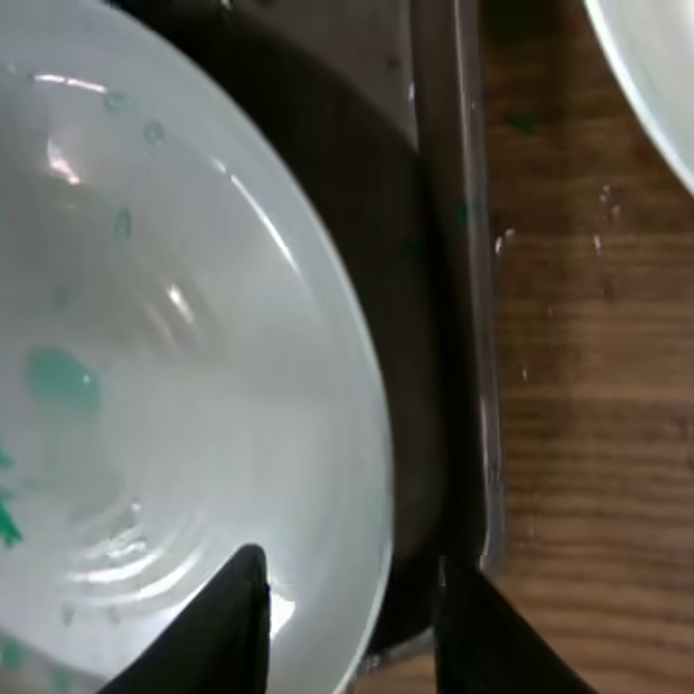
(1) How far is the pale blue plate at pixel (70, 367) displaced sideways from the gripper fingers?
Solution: 6.6 centimetres to the left.
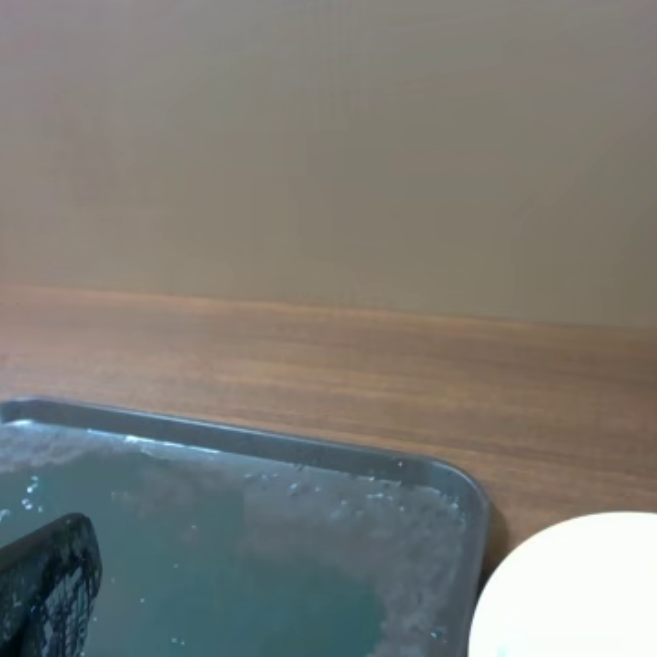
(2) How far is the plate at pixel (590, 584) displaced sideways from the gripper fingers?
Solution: 10.5 centimetres to the right.
